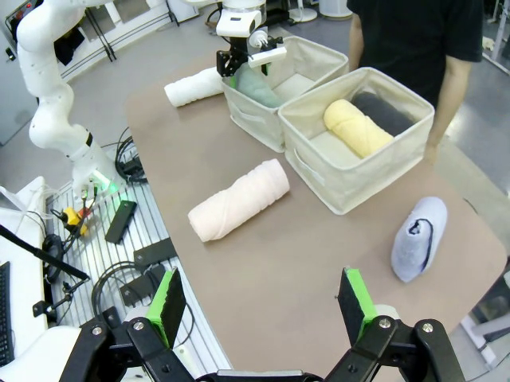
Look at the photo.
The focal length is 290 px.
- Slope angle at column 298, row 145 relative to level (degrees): 89
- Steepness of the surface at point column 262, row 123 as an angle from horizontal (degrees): 88
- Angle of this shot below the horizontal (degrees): 55
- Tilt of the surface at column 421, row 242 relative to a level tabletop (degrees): 80
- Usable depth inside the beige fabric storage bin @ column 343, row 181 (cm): 13.9
